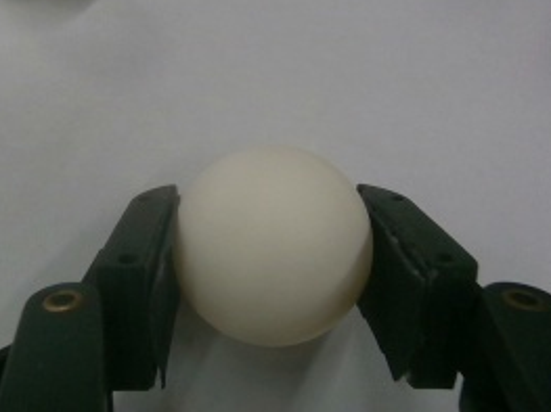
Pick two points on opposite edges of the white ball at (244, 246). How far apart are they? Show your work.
Real size: about 3.5 cm
Opposite edges: (174, 246), (371, 246)
Apparent size = 371 - 174 = 197 px
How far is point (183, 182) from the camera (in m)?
0.123
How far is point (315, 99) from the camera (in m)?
0.145
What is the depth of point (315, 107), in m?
0.143
